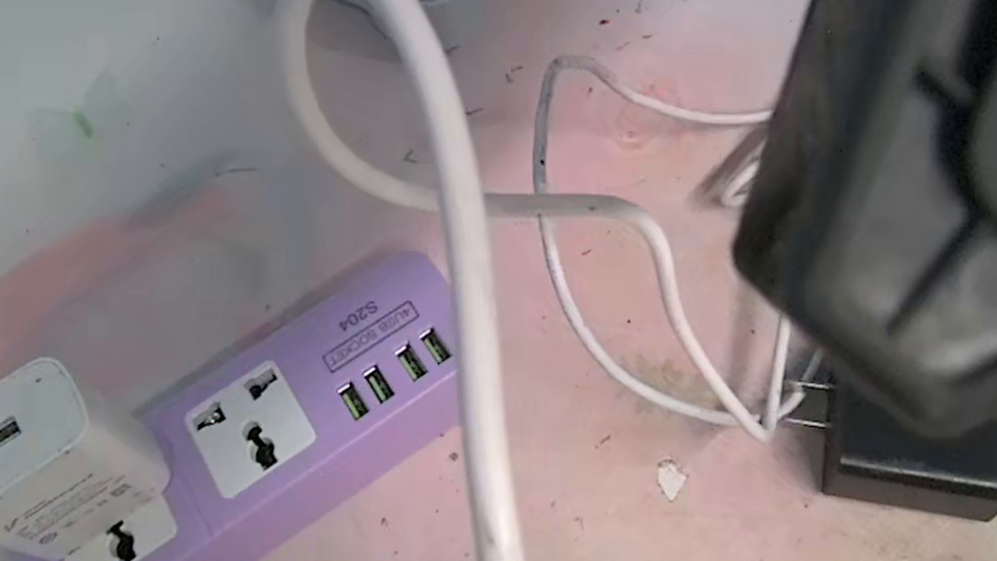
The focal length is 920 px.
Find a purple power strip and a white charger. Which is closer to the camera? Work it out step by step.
Purple power strip: pixel (379, 327), depth ≈ 30.3 cm
White charger: pixel (30, 465), depth ≈ 23.3 cm
Comparison: 23.3 < 30.3
Answer: white charger
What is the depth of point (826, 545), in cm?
29.0
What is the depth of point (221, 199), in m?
0.366
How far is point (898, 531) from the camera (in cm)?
28.9
